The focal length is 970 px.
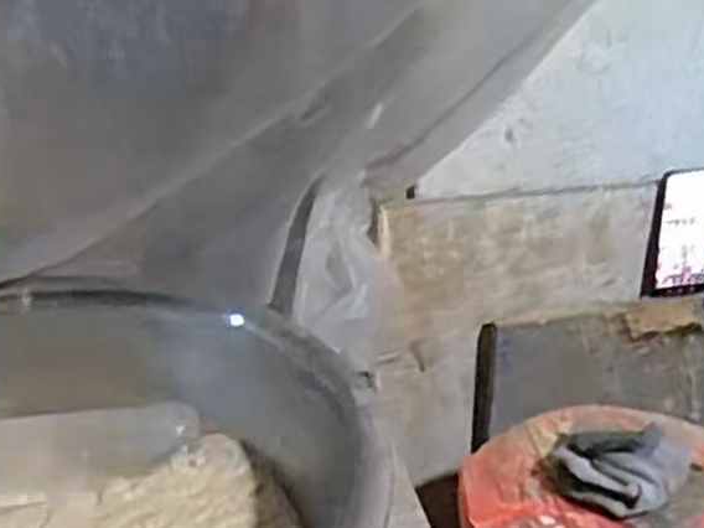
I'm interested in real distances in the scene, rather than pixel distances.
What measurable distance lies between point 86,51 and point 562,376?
2.259 feet

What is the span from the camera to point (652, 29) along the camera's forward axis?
1045 millimetres

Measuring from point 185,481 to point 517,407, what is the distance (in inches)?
18.84

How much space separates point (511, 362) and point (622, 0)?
450 millimetres

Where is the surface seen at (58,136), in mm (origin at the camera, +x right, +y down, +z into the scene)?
(-298, -129, 987)

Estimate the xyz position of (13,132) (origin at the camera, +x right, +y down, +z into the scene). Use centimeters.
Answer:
(-34.2, -13.3, 98.0)

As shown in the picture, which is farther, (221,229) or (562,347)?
(562,347)

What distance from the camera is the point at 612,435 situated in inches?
37.37

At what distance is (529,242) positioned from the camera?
1.15 meters

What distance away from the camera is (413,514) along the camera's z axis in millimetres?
992

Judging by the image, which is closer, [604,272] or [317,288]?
[317,288]

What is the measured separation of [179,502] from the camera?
0.92 m

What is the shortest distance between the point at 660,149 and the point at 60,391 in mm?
745

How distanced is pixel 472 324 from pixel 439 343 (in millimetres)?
49

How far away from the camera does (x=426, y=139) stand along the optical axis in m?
1.03

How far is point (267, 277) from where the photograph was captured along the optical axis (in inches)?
41.65

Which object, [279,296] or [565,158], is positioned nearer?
[279,296]

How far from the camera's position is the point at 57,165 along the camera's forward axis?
3.293 feet

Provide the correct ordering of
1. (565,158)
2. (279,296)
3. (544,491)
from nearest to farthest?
(544,491) < (279,296) < (565,158)

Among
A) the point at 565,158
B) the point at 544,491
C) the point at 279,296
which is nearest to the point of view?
the point at 544,491

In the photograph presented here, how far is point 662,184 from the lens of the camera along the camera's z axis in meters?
1.15

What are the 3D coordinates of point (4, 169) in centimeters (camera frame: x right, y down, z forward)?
(-35.8, -9.8, 100.1)

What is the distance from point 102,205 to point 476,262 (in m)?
0.43
